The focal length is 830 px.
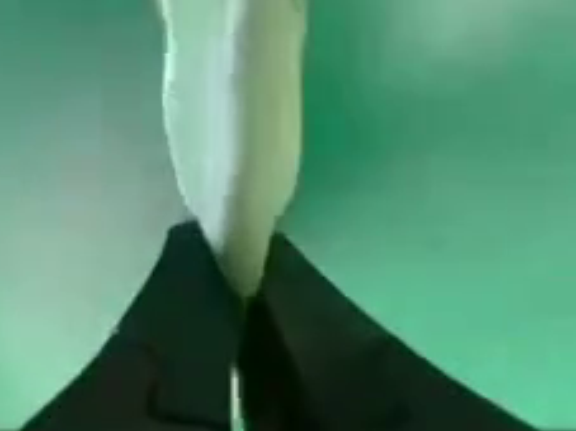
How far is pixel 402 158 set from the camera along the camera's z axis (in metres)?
0.115

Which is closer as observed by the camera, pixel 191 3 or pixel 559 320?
pixel 191 3

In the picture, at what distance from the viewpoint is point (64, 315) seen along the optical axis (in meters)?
0.128

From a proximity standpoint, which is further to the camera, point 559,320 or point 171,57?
point 559,320

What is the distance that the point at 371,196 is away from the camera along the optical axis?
0.387 ft

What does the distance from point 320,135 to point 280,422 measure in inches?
1.77

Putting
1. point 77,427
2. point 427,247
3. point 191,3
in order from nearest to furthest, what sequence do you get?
1. point 77,427
2. point 191,3
3. point 427,247

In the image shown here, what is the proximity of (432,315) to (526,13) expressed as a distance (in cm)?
4.6

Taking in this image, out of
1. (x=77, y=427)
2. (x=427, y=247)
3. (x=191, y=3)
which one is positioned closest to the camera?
(x=77, y=427)

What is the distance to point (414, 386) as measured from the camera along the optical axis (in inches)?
2.75

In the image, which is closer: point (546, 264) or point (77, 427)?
point (77, 427)

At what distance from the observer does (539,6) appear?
0.105 m

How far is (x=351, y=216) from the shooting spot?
119 millimetres

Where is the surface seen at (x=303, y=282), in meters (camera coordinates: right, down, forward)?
(0.001, 0.007, 0.090)

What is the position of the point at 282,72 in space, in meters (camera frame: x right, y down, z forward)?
(-0.001, -0.018, 0.104)

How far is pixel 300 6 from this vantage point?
10.2cm

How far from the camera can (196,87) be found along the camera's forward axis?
4.13 inches

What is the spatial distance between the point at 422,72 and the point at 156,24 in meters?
0.035

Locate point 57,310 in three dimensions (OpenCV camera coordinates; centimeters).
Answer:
(-3.6, 1.5, 12.7)

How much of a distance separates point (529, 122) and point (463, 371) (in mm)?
42

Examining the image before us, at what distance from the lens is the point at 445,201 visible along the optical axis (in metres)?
0.118

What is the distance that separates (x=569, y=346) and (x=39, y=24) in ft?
0.294

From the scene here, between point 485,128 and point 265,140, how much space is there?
2.9 cm
